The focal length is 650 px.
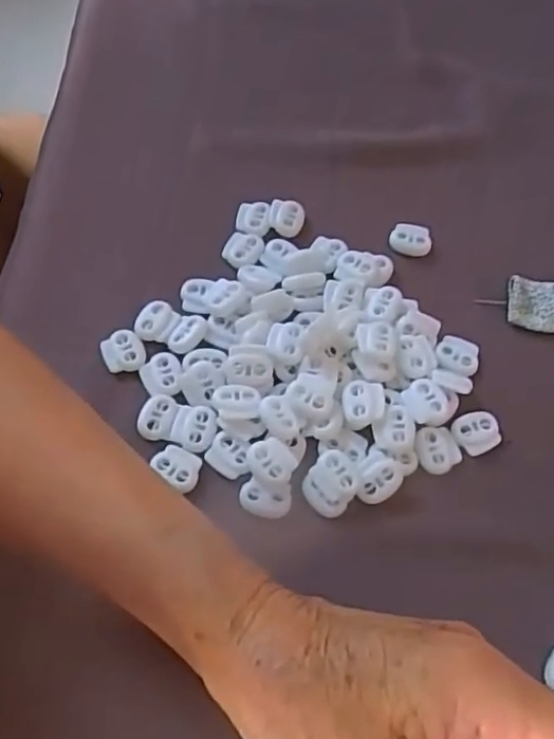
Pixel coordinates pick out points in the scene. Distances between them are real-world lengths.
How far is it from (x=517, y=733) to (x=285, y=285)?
0.214m

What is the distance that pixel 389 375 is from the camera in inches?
11.95

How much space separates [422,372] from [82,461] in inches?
6.25

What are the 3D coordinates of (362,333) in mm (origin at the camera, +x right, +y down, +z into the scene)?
(41, -17, 311)

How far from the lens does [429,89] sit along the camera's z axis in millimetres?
435

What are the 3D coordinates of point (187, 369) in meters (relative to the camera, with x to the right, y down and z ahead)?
(-0.042, 0.000, 0.306)

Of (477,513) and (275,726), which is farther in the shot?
(477,513)

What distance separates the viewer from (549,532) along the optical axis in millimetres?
279

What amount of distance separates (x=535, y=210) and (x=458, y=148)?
0.196 feet

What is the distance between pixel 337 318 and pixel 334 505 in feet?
0.293

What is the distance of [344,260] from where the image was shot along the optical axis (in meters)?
0.335

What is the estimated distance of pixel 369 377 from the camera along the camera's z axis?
301mm

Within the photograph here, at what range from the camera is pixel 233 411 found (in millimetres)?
292

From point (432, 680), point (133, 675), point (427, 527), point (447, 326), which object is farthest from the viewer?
point (447, 326)

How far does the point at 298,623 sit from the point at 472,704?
5.5 cm

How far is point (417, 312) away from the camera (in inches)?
12.68

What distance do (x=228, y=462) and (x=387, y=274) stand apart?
0.436 ft

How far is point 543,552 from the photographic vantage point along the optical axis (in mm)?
274

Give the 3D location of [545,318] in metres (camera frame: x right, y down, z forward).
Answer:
(0.136, -0.026, 0.326)

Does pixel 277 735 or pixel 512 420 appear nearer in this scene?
pixel 277 735

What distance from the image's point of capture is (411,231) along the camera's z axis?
0.349 m

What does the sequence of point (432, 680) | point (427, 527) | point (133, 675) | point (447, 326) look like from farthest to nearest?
point (447, 326)
point (427, 527)
point (133, 675)
point (432, 680)

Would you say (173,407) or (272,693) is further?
(173,407)
